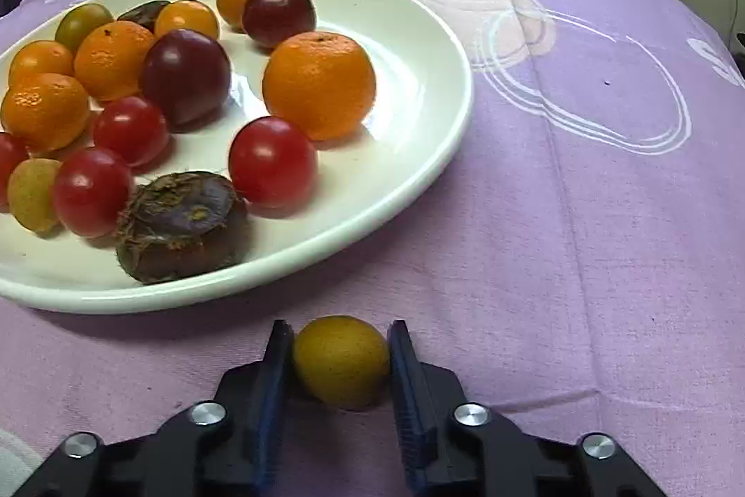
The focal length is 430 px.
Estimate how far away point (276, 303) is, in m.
0.133
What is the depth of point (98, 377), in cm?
11.3
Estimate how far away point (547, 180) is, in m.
0.167
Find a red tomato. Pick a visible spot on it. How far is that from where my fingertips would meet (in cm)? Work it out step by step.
Where the fingertips would meet: pixel (344, 342), depth ≈ 12.9 cm
Red tomato: pixel (274, 160), depth ≈ 13.0 cm
Ahead = object depth − fingertip depth = 13.0 − 12.9 = 0.1 cm
Right of the fingertips ≈ -2.2 cm
Down from the fingertips ≈ -5.6 cm
Total distance = √(ahead² + right² + down²) = √(0.1² + (-2.2)² + (-5.6)²) = 6.0 cm
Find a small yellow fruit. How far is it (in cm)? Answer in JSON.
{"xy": [340, 355], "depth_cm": 10.5}
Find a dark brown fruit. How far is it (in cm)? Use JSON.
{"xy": [181, 226], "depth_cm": 11.1}
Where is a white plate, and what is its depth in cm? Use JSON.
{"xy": [371, 176], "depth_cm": 15.4}
